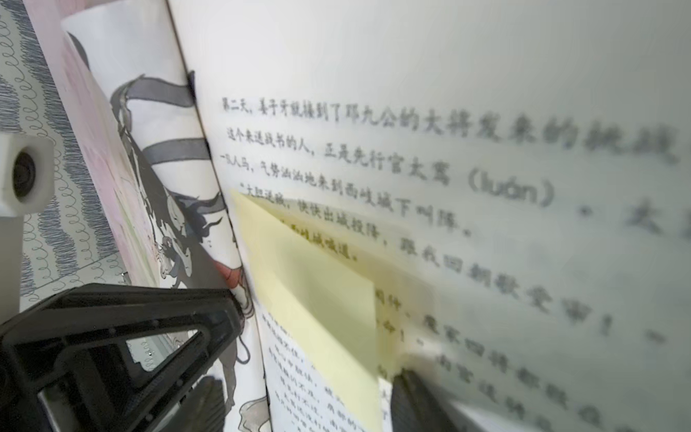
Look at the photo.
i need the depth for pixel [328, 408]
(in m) 0.143m.
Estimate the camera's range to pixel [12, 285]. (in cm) 12.8cm.
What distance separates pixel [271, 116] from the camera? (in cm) 9.5cm.
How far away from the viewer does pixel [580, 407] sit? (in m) 0.069m.
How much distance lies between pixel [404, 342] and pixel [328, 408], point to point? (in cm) 6.6cm.
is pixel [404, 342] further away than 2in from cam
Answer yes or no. Yes.
